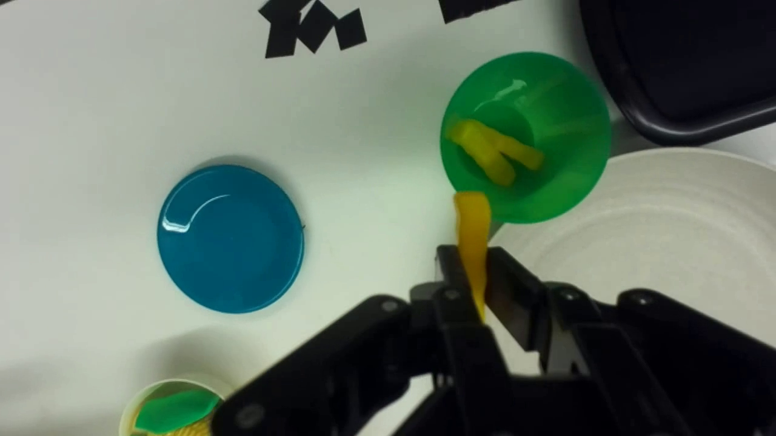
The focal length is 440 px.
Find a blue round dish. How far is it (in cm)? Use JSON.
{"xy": [230, 238], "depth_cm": 29.5}
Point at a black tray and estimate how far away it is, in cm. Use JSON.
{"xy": [685, 66], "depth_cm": 26.5}
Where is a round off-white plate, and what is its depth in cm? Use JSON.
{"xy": [667, 236], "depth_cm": 28.0}
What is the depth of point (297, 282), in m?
0.301
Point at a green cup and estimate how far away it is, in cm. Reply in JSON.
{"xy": [564, 175], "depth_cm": 23.3}
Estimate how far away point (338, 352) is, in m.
0.102
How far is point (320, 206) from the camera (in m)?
0.293
